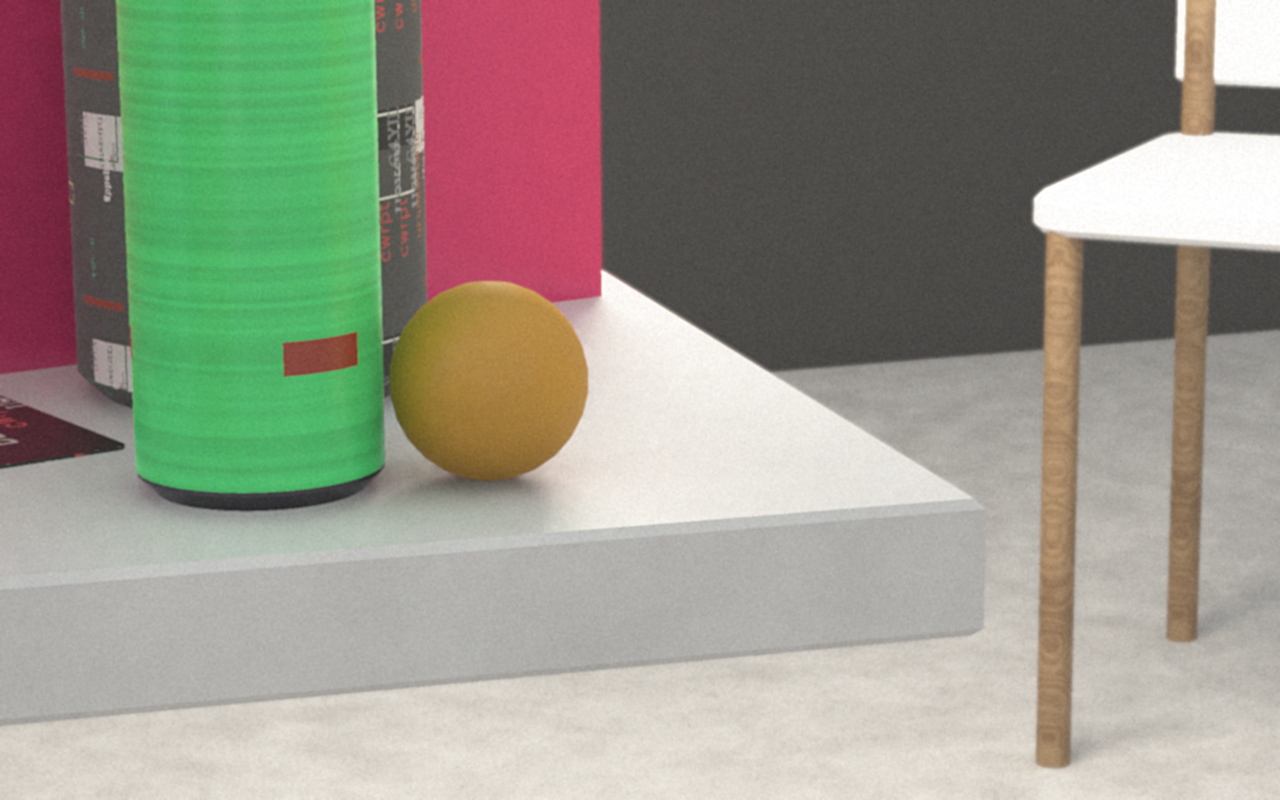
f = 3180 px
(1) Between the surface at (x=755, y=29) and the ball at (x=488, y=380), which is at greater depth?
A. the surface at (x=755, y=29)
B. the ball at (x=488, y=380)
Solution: A
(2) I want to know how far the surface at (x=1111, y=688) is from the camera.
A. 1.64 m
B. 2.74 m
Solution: B
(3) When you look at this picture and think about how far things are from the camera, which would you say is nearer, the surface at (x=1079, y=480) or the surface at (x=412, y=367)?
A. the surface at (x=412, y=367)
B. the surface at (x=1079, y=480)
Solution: A
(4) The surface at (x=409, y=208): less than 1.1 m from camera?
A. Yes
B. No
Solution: A
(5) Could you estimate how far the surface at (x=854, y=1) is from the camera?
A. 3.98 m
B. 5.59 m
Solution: A
